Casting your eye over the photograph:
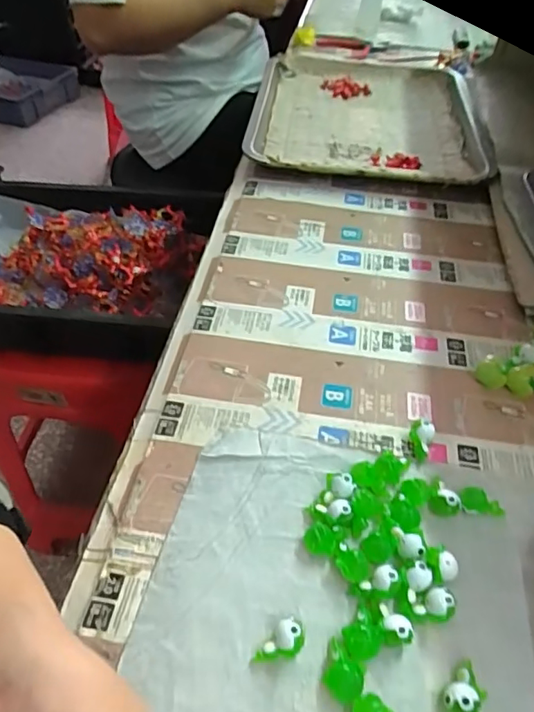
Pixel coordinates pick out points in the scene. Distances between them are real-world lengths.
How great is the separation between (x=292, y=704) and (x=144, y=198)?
0.786m

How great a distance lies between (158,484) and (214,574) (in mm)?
63

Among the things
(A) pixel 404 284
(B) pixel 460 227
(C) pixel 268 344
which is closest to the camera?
(C) pixel 268 344

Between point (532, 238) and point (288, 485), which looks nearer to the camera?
point (288, 485)

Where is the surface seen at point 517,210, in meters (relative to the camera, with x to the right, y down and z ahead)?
(0.231, -0.134, 0.484)

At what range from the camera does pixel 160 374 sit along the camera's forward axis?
373mm

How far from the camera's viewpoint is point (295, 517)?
29.6 cm

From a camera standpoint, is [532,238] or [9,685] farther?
[532,238]

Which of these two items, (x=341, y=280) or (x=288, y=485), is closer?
(x=288, y=485)

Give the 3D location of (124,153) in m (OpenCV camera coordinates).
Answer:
(-0.311, -0.443, 1.151)

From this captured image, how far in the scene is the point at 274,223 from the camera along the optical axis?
0.494m

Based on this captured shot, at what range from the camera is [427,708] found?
236 mm

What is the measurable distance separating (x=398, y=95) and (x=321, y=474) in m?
0.568

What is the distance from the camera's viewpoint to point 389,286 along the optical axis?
0.438 meters

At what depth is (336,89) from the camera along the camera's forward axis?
691 mm

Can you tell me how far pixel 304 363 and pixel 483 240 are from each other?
0.229 m

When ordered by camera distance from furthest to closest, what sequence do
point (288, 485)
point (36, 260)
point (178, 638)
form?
point (36, 260) → point (288, 485) → point (178, 638)

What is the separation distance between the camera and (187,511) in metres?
0.297

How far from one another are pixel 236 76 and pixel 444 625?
1011mm

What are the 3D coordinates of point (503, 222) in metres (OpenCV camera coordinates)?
(0.217, -0.123, 0.483)

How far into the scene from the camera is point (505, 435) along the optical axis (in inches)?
13.44

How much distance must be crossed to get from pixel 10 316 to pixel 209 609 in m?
0.542

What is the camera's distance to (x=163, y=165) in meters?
1.107
